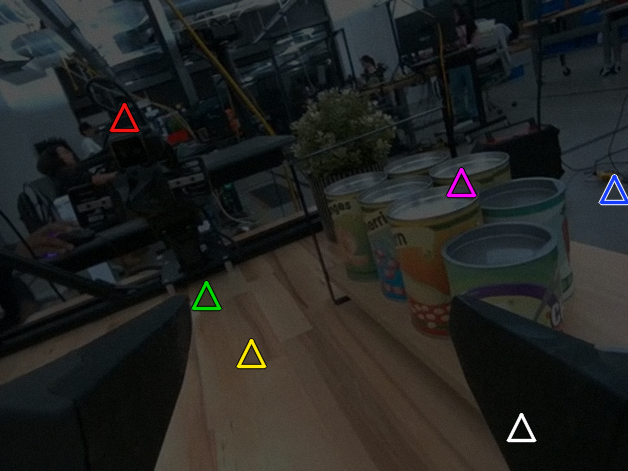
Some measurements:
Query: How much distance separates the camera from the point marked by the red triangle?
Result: 602 mm.
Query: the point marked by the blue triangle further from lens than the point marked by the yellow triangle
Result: Yep.
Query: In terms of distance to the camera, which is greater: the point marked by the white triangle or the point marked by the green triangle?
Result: The point marked by the green triangle.
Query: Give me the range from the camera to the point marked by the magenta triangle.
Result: 368 mm.
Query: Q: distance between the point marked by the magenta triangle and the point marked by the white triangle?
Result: 308 mm.
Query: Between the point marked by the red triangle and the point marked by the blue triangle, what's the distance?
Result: 2765 mm.
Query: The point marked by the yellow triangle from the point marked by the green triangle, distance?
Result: 226 mm.
